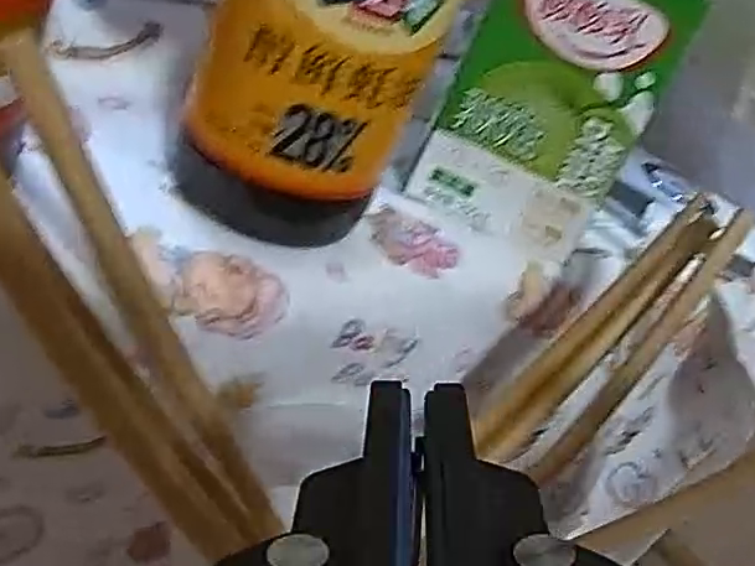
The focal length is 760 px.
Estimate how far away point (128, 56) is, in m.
0.239
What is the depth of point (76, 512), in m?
0.196
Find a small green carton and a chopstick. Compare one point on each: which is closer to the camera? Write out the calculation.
Small green carton: at (578, 47), depth ≈ 23.5 cm
Chopstick: at (20, 52), depth ≈ 12.6 cm
Depths: 12.6 < 23.5
Closer to the camera: chopstick
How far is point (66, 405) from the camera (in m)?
0.170
